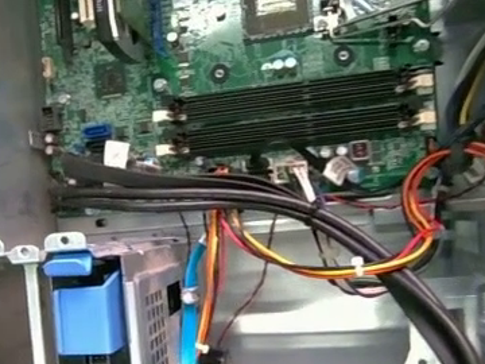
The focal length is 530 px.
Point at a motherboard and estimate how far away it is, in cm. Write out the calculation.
Position in the image: (259, 42)
Edges: (42, 49), (437, 49)
Apparent size = 437 - 42 = 395 px
Real size ≈ 24.8 cm
Depth = focal length × real size / apparent size = 530 × 24.8 / 395 = 33.3 cm
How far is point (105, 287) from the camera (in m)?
0.204
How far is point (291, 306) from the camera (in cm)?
34.4
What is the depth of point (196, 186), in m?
0.270
